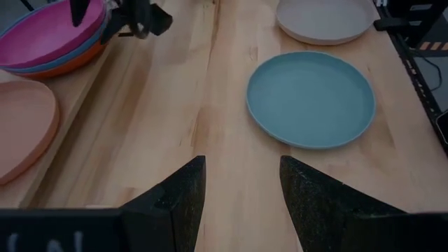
The blue plate at pixel (310, 97) lands on which side, left or right, if the image is flipped side-to-side? Left
Sweeping your eyes across from the left edge, would the tan plate at pixel (29, 104) be seen after or before the midpoint? Before
